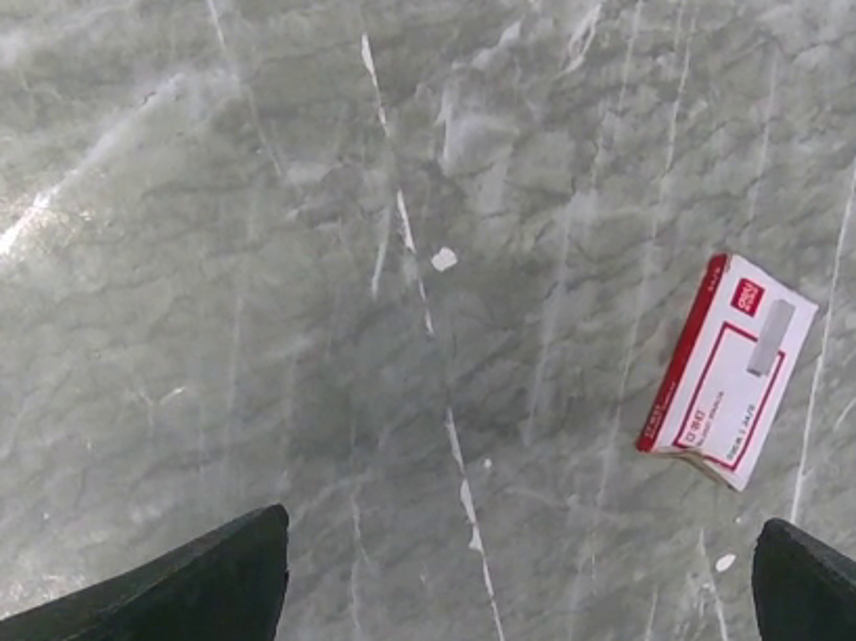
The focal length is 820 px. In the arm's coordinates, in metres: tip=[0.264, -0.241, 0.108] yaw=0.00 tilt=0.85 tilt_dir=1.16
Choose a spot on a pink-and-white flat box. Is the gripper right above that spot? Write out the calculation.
Pink-and-white flat box: at (725, 371)
Where the gripper would land: (394, 456)
Error right in the picture ≈ 0.103 m
Error up in the picture ≈ 0.024 m
Picture right, in the arm's axes = (cos(yaw), sin(yaw)) = (cos(0.00), sin(0.00)) = (1.000, 0.000)
Picture up, in the arm's axes = (-sin(yaw), cos(yaw)) = (0.000, 1.000)
Move = error right × picture right + error up × picture up = 0.103 × (1.000, 0.000) + 0.024 × (0.000, 1.000) = (0.103, 0.024) m
New position = tip + move = (0.264, -0.241) + (0.103, 0.024) = (0.367, -0.217) m
Distance to move = √(0.103² + 0.024²) = 0.106 m
Lined up (within 0.02 m)? 0.106 ≥ 0.02, so no
